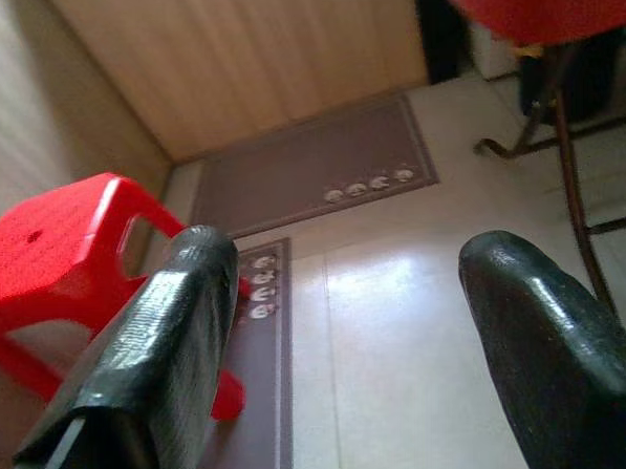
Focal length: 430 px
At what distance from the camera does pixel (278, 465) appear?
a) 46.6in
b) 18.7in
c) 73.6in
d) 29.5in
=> d
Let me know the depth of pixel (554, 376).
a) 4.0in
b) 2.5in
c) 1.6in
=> b
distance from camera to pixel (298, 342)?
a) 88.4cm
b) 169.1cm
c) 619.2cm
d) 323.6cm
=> a
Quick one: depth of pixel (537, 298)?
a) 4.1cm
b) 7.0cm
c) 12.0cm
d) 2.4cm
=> b
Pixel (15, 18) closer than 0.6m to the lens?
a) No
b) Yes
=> a
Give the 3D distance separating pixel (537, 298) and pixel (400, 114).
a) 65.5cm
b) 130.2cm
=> b
